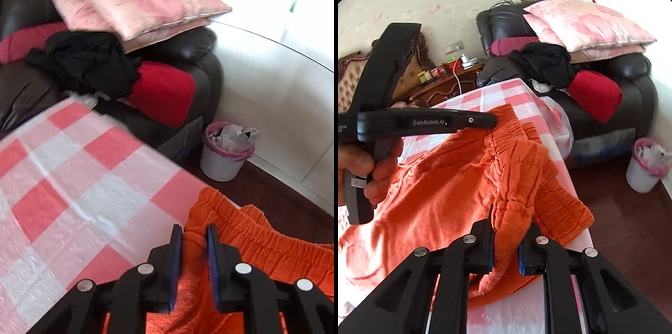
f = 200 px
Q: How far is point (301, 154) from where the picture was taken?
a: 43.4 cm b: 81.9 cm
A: b: 81.9 cm
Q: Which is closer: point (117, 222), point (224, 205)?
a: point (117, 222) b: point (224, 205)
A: b: point (224, 205)
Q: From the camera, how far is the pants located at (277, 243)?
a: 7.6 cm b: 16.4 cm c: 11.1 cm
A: c: 11.1 cm
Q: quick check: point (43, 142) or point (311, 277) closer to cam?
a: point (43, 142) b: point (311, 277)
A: b: point (311, 277)
